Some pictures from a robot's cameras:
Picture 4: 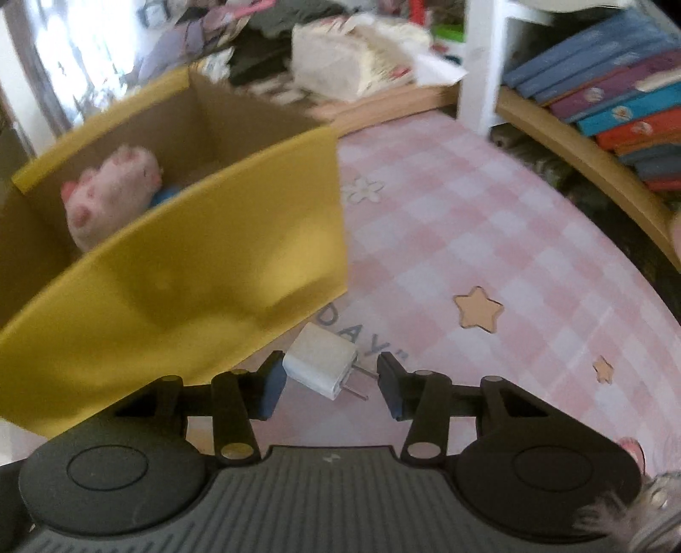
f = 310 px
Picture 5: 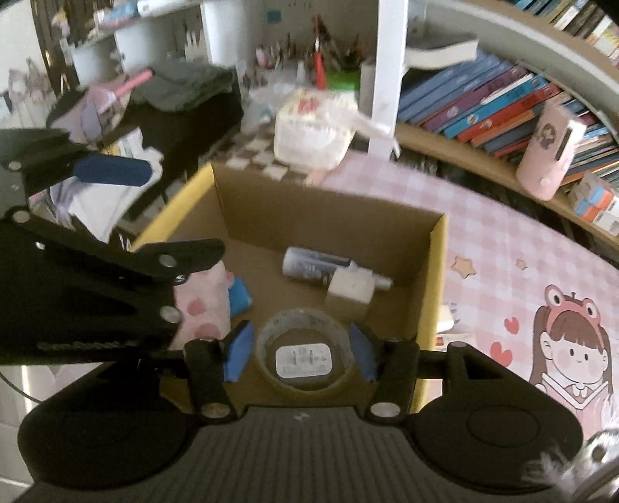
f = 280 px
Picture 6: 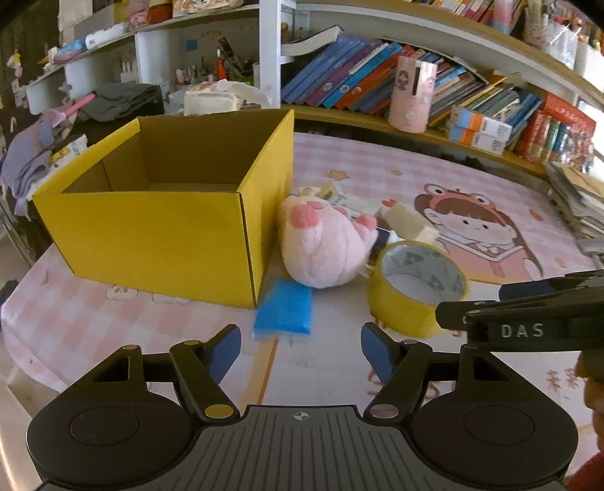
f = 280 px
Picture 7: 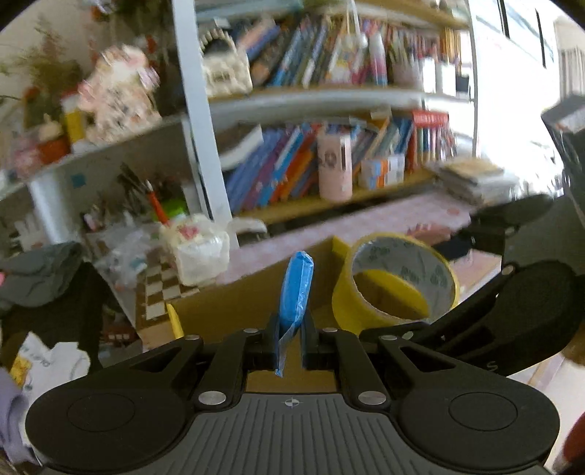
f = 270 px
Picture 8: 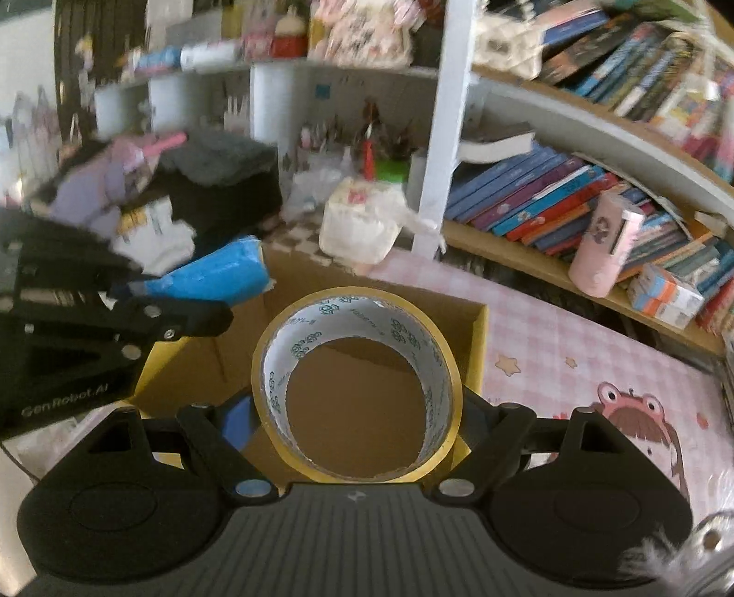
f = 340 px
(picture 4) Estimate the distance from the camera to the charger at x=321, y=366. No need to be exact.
5 inches.
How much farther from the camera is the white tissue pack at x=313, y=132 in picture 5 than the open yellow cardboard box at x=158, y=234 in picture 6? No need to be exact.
5 inches.
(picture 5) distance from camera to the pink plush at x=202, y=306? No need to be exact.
9 inches.
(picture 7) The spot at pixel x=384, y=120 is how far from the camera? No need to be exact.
28 inches.
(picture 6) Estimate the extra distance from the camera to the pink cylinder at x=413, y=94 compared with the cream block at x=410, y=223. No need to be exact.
6 inches.
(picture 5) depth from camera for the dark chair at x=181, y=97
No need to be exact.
21 inches.
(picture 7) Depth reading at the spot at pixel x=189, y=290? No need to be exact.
17 inches.
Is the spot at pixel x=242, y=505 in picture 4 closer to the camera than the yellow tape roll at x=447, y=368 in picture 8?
Yes.
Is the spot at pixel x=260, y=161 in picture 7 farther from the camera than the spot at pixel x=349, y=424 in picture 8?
Yes.
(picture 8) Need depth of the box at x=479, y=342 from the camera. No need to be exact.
11 inches.
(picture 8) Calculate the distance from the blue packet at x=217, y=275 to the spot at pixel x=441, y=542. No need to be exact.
5 inches.
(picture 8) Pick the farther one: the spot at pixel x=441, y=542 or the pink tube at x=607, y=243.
The pink tube at x=607, y=243.
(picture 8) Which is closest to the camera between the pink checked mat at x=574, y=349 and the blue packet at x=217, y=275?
The blue packet.
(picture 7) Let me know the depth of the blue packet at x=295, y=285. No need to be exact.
5 inches.
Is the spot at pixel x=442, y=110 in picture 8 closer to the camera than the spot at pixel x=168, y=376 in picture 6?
No.
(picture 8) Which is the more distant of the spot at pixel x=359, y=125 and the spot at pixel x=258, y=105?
The spot at pixel x=359, y=125.
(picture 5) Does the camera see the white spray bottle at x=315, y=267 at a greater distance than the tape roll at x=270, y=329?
Yes.
